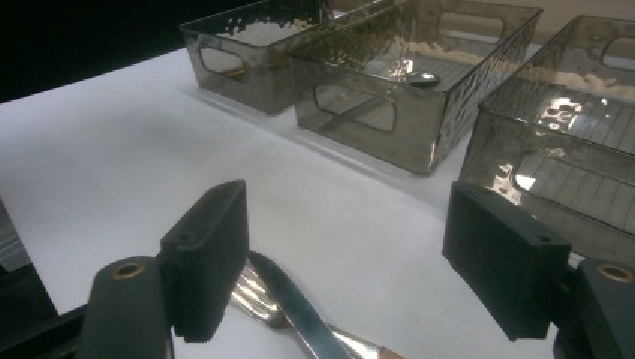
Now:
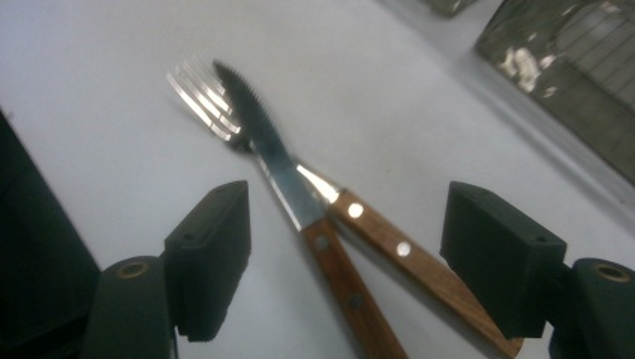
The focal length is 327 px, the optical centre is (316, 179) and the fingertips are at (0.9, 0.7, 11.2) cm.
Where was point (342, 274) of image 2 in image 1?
out of view
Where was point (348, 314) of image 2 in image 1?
out of view
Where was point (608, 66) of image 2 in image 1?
[569, 190]
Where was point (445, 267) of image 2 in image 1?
out of view
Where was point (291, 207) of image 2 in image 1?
out of view
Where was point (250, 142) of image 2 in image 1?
[286, 316]
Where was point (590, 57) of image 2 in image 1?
[551, 186]
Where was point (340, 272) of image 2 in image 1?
out of view
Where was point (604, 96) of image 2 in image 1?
[578, 216]
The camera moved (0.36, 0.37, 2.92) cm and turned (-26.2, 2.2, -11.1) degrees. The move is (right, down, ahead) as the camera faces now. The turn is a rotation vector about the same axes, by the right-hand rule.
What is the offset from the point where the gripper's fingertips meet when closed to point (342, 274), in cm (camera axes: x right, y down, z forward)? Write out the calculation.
Match in image 1: out of view, so can't triangulate
Estimated depth ~ 13.9 cm
Right of the camera = (x - centre x) * depth / focal length = (342 - 316) * 13.9 / 327 = 1.1 cm
Down from the camera = (y - centre y) * depth / focal length = (274 - 179) * 13.9 / 327 = 4.0 cm
Offset = (right, down, depth) - fingertips = (1.1, 4.0, 13.9) - (0.9, 0.7, 11.2) = (0.2, 3.3, 2.7) cm
Between the fingers? no
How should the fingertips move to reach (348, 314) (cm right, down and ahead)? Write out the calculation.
Match in image 1: out of view, so can't triangulate
Estimated depth ~ 13.4 cm
Right of the camera = (x - centre x) * depth / focal length = (348 - 316) * 13.4 / 327 = 1.3 cm
Down from the camera = (y - centre y) * depth / focal length = (314 - 179) * 13.4 / 327 = 5.5 cm
Offset = (right, down, depth) - fingertips = (1.3, 5.5, 13.4) - (0.9, 0.7, 11.2) = (0.4, 4.8, 2.2) cm
Between the fingers? no
